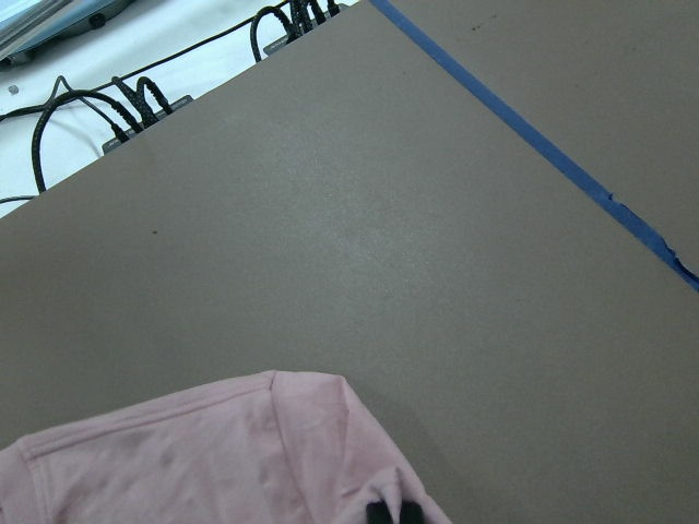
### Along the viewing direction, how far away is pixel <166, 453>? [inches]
About 9.7 inches.

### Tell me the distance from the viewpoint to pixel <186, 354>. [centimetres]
I'd estimate 26.8 centimetres.

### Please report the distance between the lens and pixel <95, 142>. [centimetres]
48.6 centimetres, roughly.

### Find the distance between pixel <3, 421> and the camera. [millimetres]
265 millimetres from the camera.

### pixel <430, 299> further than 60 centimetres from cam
Nope.

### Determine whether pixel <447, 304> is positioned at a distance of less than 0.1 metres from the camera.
Nope.

